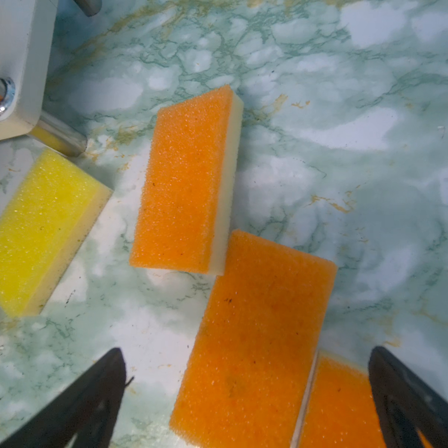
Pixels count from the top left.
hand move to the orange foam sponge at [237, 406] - left 0.1 in, down 2.4 in, forward 0.7 in
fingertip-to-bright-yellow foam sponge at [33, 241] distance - 7.9 in
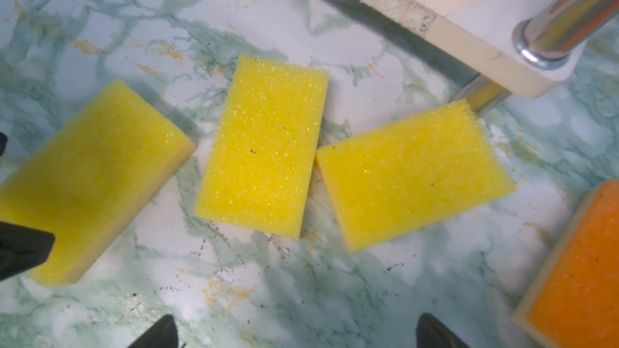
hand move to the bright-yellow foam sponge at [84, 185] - left 5.2 in, up 0.7 in, forward 3.1 in
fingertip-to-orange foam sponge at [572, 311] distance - 6.5 in
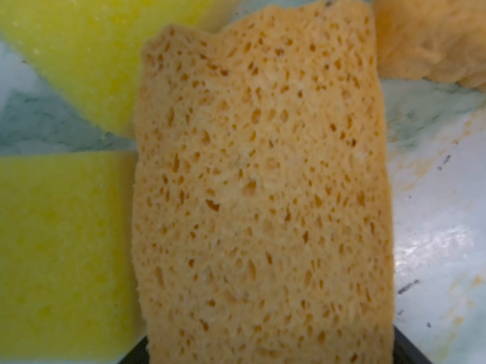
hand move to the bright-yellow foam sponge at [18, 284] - left 3.4 in, up 0.8 in, forward 0.1 in
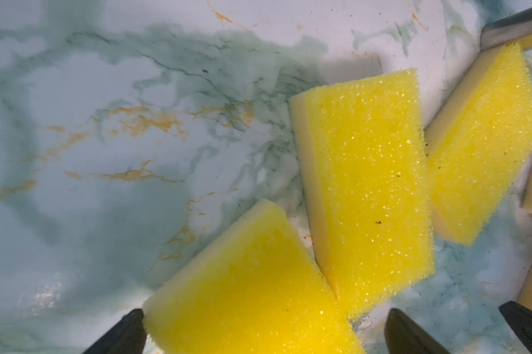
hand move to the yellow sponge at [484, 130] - right 5.7 in, up 1.7 in, forward 3.7 in
